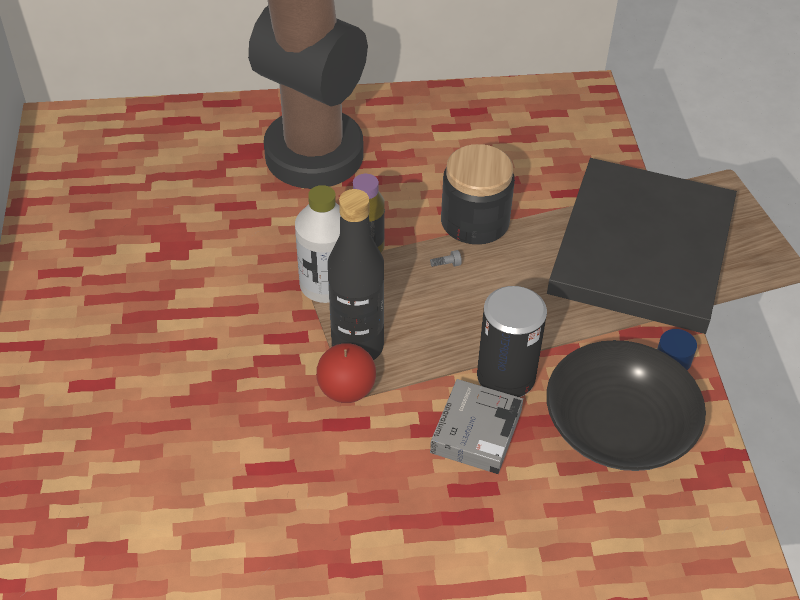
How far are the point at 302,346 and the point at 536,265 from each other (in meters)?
0.306

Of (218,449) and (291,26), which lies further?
(291,26)

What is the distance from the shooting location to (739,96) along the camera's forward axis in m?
2.670

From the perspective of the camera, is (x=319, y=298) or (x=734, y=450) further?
(x=319, y=298)

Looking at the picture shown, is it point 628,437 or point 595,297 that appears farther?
point 595,297

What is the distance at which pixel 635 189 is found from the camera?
1.461 m

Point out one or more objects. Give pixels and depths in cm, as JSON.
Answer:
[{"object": "bottle", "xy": [356, 279], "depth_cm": 119.9}, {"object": "bolt", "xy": [448, 259], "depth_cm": 139.6}]

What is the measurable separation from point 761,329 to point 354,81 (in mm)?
1136

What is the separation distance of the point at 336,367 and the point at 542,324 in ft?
0.733

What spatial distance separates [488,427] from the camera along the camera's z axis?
4.020 ft

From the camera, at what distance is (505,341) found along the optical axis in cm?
119.8

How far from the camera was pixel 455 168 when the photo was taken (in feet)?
4.518

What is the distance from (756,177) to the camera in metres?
2.491

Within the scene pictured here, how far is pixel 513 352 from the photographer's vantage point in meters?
1.209

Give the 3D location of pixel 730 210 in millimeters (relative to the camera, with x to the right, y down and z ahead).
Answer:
(412, -112, 1439)

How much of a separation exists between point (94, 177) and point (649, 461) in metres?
0.795

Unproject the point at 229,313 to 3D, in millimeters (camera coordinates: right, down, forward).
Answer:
(-201, 16, 1357)

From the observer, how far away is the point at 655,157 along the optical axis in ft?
8.298
